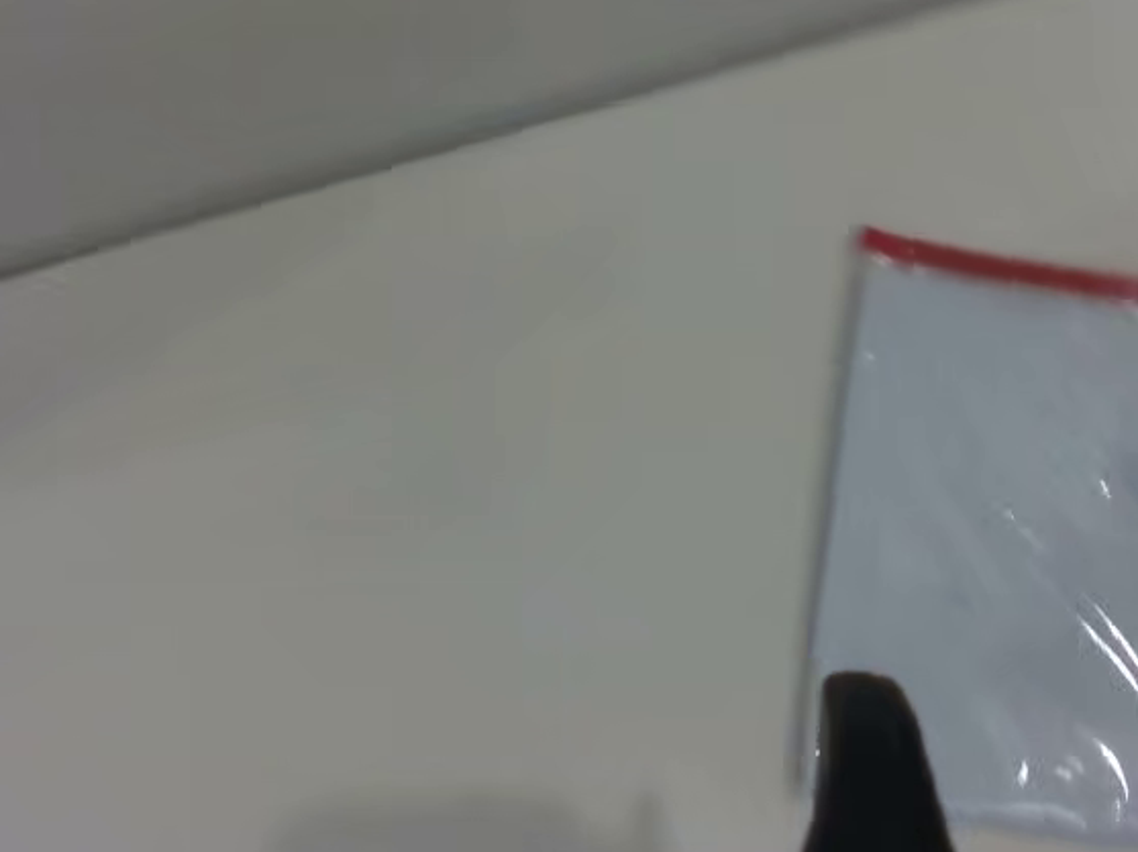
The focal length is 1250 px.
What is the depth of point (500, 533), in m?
0.476
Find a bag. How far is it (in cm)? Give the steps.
Location: (1063, 563)
Opposite edges: (1043, 830), (1114, 274)
Apparent span = √((1114 − 1043)² + (830 − 274)²) = 561 px
Real span ≈ 23.3 cm
Depth = focal length × real span ÷ apparent span = 1250 × 23.3 ÷ 561 = 51.9 cm
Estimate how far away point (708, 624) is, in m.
0.472
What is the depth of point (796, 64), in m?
0.555
